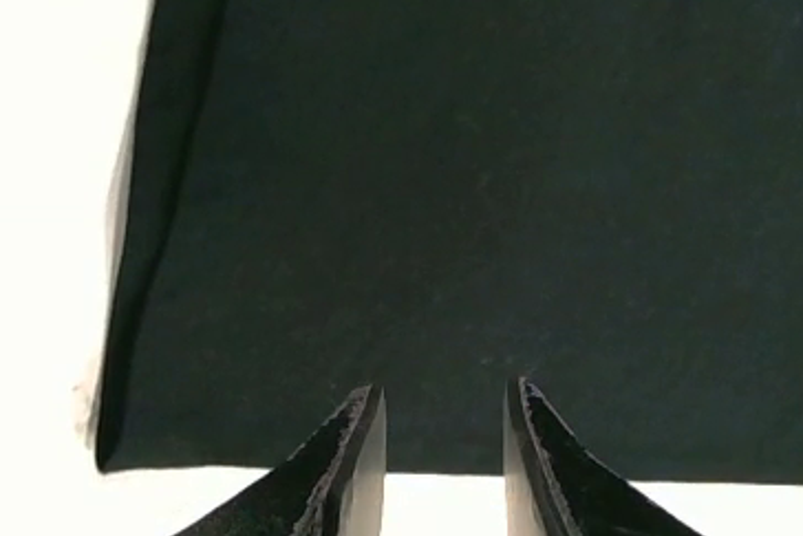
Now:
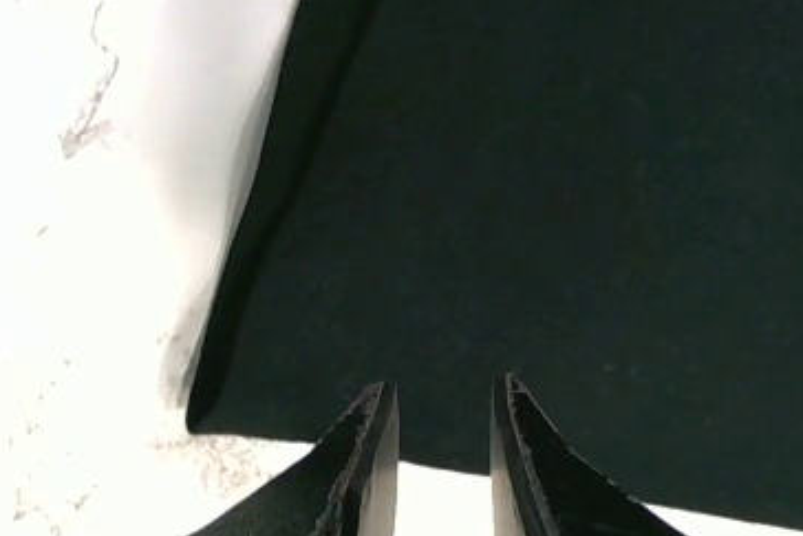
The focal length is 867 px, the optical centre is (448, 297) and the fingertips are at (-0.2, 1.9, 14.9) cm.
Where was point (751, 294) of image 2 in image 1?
[606, 277]
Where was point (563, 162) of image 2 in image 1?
[410, 183]
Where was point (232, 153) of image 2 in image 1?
[103, 216]
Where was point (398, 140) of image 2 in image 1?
[253, 183]
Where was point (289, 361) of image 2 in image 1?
[184, 395]
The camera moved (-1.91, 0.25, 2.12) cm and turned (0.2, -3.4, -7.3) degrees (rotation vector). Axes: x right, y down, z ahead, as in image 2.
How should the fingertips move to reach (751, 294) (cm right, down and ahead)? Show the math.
Match in image 1: (606, 277)
Lens distortion: small
Without the rotation = (606, 277) rotated by (-0.2, 3.4, 7.3) degrees = (661, 304)
Shift in x = 661 - 751 = -90 px
Pixels from centre = 661 - 448 = 213 px
Depth = (focal length · move right - pixels from centre · move ahead) / shift = (867 · (-1.91) - 213 · 2.12) / (-90) = (-1655.97 - 451.56) / (-90) = -2107.53 / (-90) = 23.4 cm
Right of the camera = (x - centre x) · depth / focal length = (751 - 448) · 23.4 / 867 = 8.2 cm
Down from the camera = (y - centre y) · depth / focal length = (294 - 297) · 23.4 / 867 = -0.1 cm
Offset = (right, down, depth) - fingertips = (8.2, -0.1, 23.4) - (-0.2, 1.9, 14.9) = (8.4, -2.0, 8.5) cm
Between the fingers? no
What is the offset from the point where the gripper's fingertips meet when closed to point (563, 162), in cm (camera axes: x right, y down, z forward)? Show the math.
Match in image 1: (410, 183)
Lens distortion: small
Without the rotation = (410, 183) rotated by (-0.2, 3.4, 7.3) degrees = (476, 185)
Shift in x = 476 - 563 = -87 px
Pixels from centre = 476 - 448 = 28 px
Depth = (focal length · move right - pixels from centre · move ahead) / shift = (867 · (-1.91) - 28 · 2.12) / (-87) = (-1655.97 - 59.36) / (-87) = -1715.33 / (-87) = 19.7 cm
Right of the camera = (x - centre x) · depth / focal length = (563 - 448) · 19.7 / 867 = 2.6 cm
Down from the camera = (y - centre y) · depth / focal length = (162 - 297) · 19.7 / 867 = -3.1 cm
Offset = (right, down, depth) - fingertips = (2.6, -3.1, 19.7) - (-0.2, 1.9, 14.9) = (2.8, -5.0, 4.8) cm
Between the fingers? no
